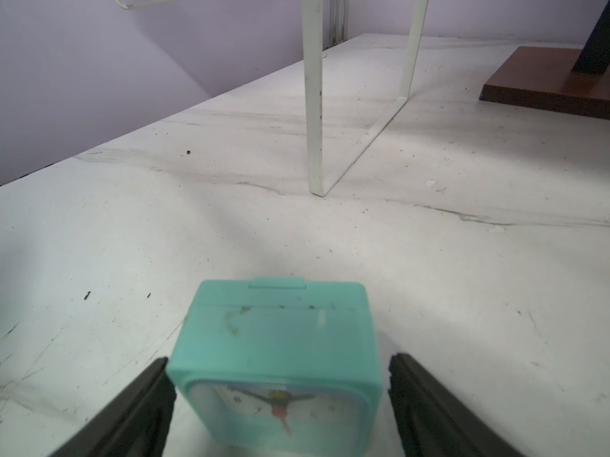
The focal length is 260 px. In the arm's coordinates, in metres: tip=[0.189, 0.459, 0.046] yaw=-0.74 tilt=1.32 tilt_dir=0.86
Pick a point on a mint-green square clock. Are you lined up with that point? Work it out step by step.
Mint-green square clock: pixel (275, 336)
Going straight down, the gripper lands at: (281, 369)
Offset right in the image ≈ 0.001 m
Offset up in the image ≈ -0.003 m
Image right, in the arm's axes = (cos(yaw), sin(yaw)) = (cos(-0.74), sin(-0.74)) = (0.738, -0.674)
Image up, in the arm's axes = (-sin(yaw), cos(yaw)) = (0.674, 0.738)
Move = offset right × image right + offset up × image up = 0.001 × (0.738, -0.674) + (-0.003) × (0.674, 0.738) = (-0.001, -0.003) m
New position = tip + move = (0.189, 0.459) + (-0.001, -0.003) = (0.188, 0.456) m
Distance to move = √((-0.001)² + (-0.003)²) = 0.003 m
Lined up (within 0.02 m)? 0.003 < 0.02, so yes
